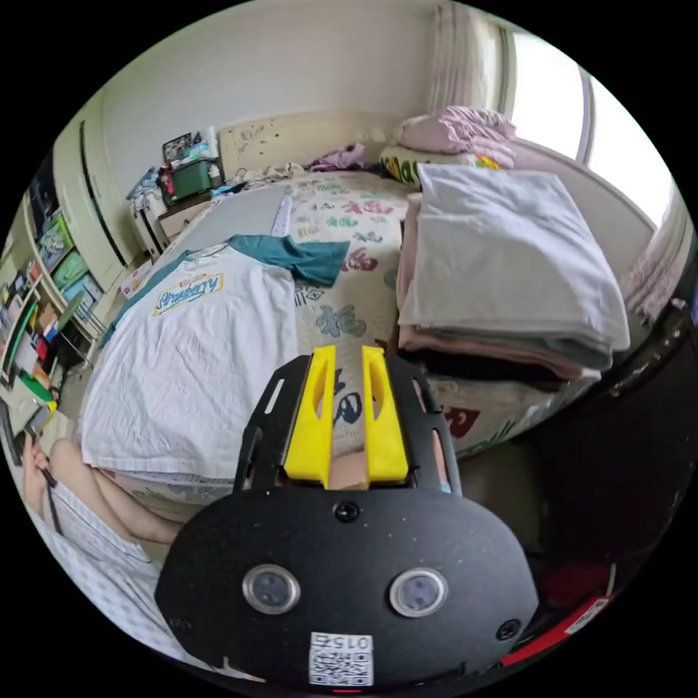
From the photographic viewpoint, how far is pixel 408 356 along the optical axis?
1.095 feet

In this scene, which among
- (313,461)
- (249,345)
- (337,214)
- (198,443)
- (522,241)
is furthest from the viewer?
(337,214)

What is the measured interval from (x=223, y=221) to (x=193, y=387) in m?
1.00

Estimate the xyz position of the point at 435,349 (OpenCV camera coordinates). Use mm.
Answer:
(136, -11, 318)

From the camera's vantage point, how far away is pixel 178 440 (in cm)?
25.8

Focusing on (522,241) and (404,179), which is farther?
(404,179)

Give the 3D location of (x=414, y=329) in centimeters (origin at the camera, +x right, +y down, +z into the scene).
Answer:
(10.2, -4.3, 32.5)

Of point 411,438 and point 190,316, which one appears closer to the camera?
point 411,438

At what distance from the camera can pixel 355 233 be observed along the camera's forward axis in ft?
2.16

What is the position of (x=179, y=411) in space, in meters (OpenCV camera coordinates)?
(-0.309, 0.098, 0.286)

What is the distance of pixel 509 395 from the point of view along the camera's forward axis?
33.0 cm

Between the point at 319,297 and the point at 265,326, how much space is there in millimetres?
145

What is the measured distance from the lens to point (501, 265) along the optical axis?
224 mm

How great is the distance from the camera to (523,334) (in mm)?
229

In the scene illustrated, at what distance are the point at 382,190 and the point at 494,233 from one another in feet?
4.02

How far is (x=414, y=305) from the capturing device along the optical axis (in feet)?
1.03

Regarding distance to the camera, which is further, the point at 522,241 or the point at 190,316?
the point at 190,316

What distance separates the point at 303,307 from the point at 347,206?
73.2 cm

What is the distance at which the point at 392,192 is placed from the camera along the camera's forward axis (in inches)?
41.58

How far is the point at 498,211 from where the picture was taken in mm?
241

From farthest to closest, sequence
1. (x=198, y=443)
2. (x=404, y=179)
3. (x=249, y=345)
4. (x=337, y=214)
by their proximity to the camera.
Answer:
(x=404, y=179)
(x=337, y=214)
(x=249, y=345)
(x=198, y=443)

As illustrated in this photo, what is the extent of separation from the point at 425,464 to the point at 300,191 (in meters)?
1.59

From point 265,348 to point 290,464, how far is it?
1.146 ft
